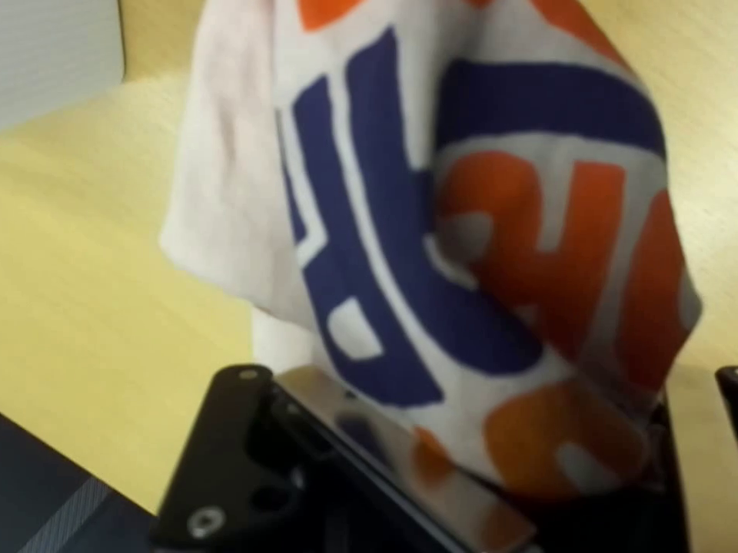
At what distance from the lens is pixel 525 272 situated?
0.297ft

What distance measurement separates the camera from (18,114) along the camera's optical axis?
0.343 meters

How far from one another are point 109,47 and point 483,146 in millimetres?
391

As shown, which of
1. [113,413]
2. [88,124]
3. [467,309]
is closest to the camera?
[467,309]

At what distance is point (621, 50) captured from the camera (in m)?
0.302

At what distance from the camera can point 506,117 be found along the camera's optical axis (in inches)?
3.33

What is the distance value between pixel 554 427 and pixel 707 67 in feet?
0.945

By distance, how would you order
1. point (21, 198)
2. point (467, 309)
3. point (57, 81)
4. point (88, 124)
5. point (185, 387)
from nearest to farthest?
1. point (467, 309)
2. point (57, 81)
3. point (88, 124)
4. point (21, 198)
5. point (185, 387)

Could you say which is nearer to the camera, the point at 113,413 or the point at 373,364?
the point at 373,364

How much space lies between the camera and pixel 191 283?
497mm

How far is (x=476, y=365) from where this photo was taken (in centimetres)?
8.2

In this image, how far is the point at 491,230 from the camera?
0.288 ft

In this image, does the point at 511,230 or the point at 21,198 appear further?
the point at 21,198

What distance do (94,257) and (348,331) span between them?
19.55 inches

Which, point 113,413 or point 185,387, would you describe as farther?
point 113,413

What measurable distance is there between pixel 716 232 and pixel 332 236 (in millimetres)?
319

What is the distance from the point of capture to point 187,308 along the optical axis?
515mm

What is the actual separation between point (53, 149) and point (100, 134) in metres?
0.058

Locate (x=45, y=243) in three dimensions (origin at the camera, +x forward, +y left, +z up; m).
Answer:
(0.536, 0.306, 0.032)

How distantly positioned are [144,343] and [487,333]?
53.8cm

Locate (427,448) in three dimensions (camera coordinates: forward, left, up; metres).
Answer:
(0.091, -0.009, -0.028)

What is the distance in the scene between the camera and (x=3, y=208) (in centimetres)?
53.2

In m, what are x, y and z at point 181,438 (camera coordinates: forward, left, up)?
(0.624, 0.208, -0.179)
